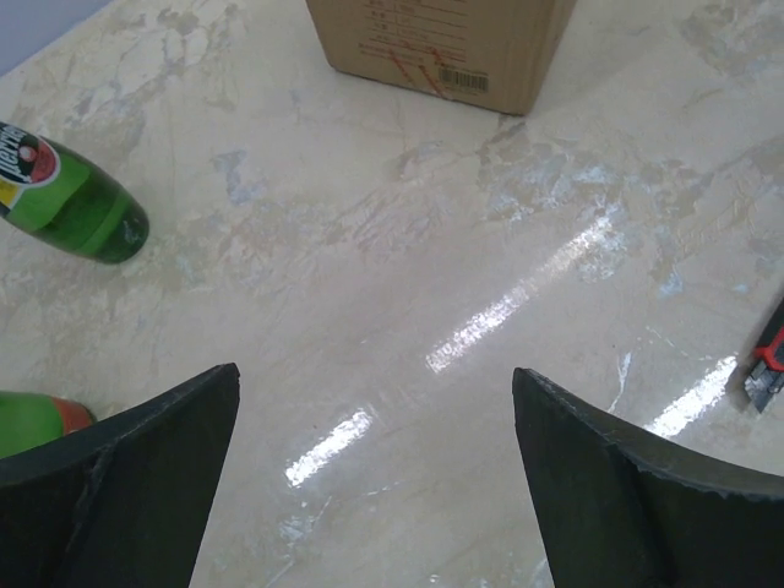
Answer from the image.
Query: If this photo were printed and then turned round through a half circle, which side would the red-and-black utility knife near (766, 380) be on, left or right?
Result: Left.
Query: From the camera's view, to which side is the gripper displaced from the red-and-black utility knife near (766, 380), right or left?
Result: Left.
